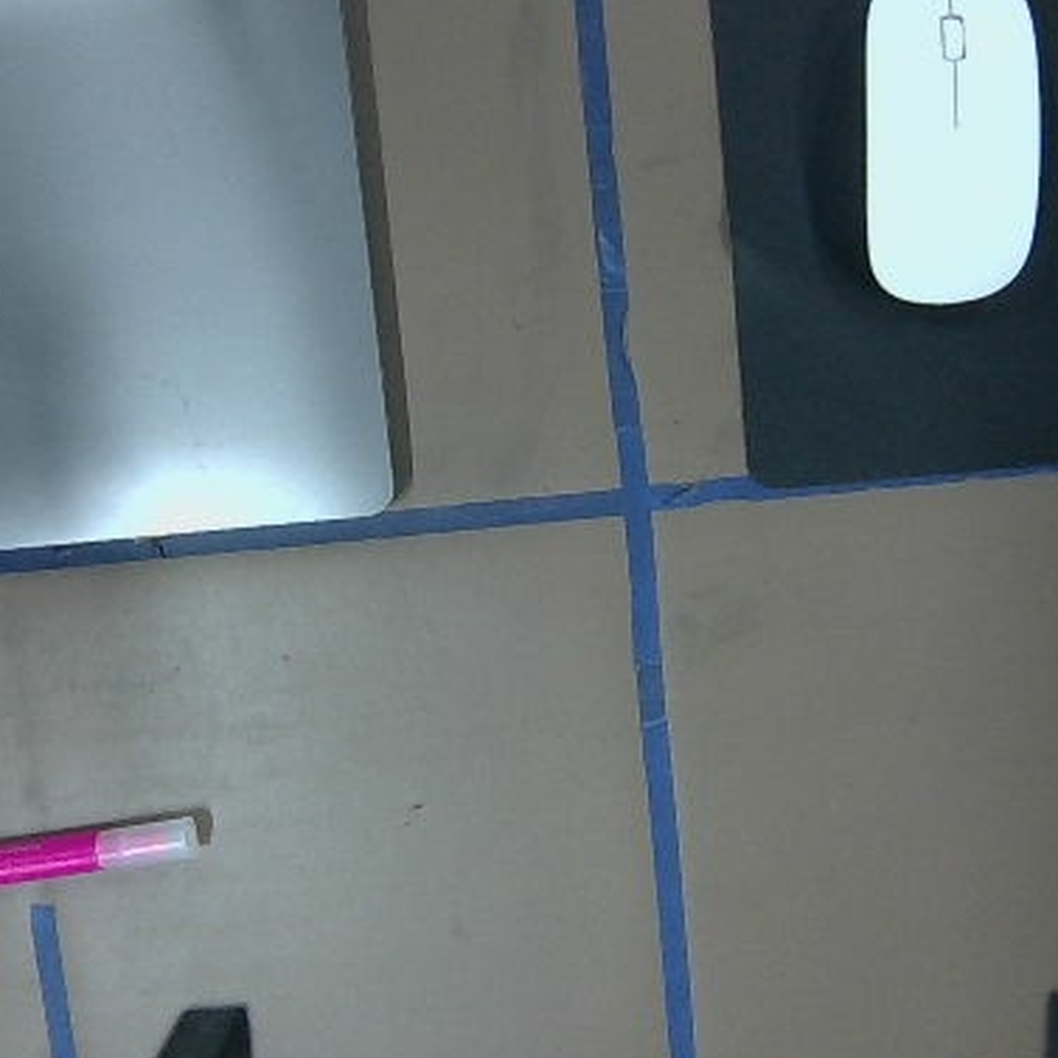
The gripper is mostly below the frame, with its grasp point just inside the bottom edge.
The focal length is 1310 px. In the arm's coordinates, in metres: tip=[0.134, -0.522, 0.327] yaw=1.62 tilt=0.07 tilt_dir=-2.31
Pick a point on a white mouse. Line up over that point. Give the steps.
White mouse: pixel (952, 130)
Going straight down, the gripper lands at: (624, 658)
Error right in the picture ≈ 0.113 m
Error up in the picture ≈ 0.184 m
Picture right, in the arm's axes = (cos(yaw), sin(yaw)) = (cos(1.62), sin(1.62)) = (-0.049, 0.999)
Picture up, in the arm's axes = (-sin(yaw), cos(yaw)) = (-0.999, -0.049)
Move = error right × picture right + error up × picture up = 0.113 × (-0.049, 0.999) + 0.184 × (-0.999, -0.049) = (-0.189, 0.104) m
Target = tip + move = (0.134, -0.522) + (-0.189, 0.104) = (-0.055, -0.418) m
Length of the move = √((-0.189)² + 0.104²) = 0.216 m
Already lined up (within 0.02 m)? 0.216 ≥ 0.02, so no
